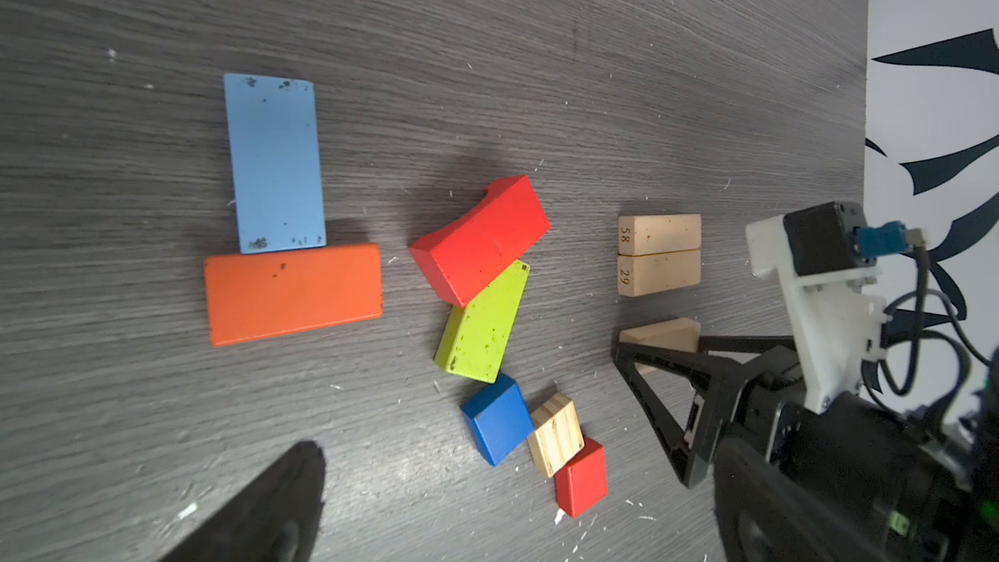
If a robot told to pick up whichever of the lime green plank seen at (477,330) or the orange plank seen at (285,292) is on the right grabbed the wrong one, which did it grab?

the orange plank

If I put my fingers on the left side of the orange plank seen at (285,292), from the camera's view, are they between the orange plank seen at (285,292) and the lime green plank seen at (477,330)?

no

